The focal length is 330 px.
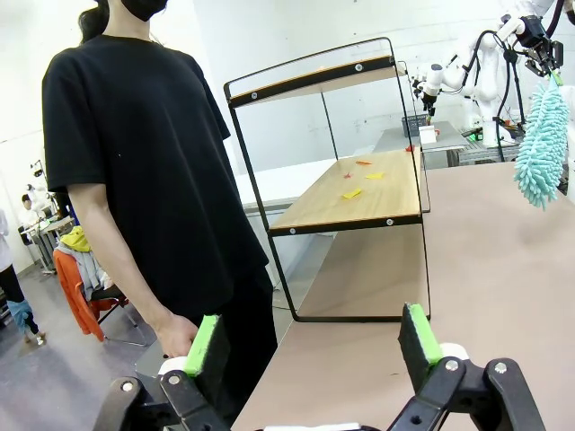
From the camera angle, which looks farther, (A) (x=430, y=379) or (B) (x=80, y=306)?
(B) (x=80, y=306)

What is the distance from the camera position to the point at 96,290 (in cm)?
197.2

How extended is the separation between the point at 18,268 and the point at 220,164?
5.886m

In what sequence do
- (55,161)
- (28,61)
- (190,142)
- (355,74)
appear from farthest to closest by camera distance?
(28,61)
(190,142)
(55,161)
(355,74)

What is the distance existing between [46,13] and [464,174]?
249.84 inches

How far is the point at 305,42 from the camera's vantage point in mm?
3355

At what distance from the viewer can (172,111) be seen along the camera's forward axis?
1.936 feet

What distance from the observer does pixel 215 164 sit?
67.8cm

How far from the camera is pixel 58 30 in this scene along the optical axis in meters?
3.690

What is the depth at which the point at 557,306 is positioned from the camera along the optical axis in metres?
0.328

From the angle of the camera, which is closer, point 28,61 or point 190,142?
point 190,142

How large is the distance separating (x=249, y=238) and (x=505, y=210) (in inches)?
23.68

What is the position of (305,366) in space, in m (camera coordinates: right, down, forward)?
(0.022, 0.189, 0.394)

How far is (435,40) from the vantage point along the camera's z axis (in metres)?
2.939

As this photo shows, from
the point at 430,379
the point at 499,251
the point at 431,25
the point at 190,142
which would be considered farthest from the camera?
the point at 431,25

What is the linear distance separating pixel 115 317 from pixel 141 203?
238.0 cm

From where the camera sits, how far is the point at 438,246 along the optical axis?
0.582 metres

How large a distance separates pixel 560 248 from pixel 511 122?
220.4 centimetres

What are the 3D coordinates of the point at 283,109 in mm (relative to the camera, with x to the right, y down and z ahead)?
(-44, -951, 2661)

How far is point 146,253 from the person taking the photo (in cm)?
56.9

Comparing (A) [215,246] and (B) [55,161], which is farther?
(A) [215,246]

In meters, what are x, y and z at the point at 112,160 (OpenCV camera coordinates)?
(-0.311, -0.107, 0.511)

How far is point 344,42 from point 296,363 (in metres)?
3.642
